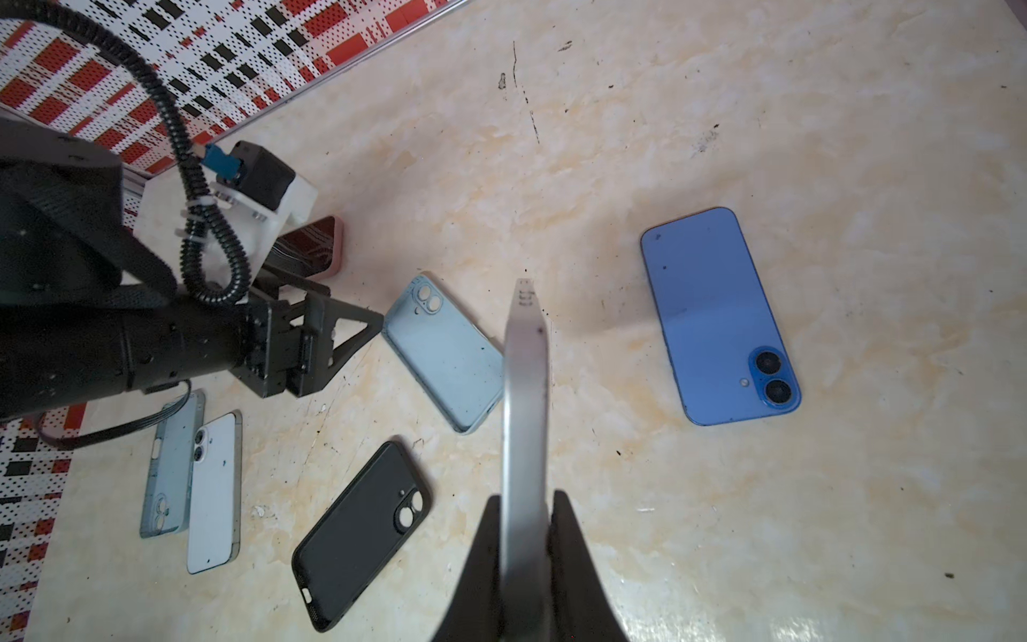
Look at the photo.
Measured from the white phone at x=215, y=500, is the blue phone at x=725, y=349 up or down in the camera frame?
up
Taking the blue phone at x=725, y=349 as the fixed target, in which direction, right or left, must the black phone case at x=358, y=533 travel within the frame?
right
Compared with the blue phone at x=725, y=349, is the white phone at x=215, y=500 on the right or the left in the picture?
left
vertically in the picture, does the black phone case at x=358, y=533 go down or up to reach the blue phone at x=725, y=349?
up
